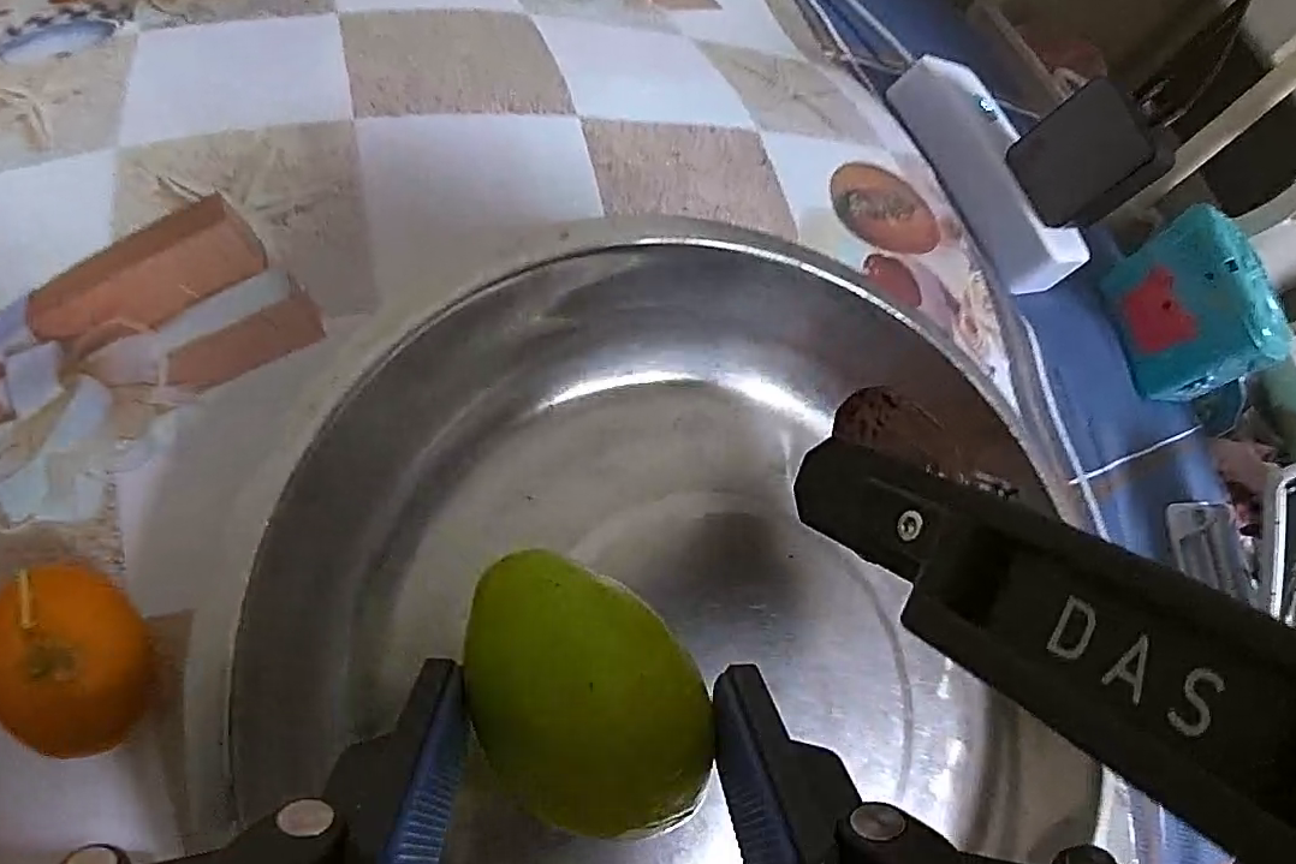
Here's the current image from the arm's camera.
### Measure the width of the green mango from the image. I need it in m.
0.038 m

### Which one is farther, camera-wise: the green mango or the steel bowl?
The steel bowl

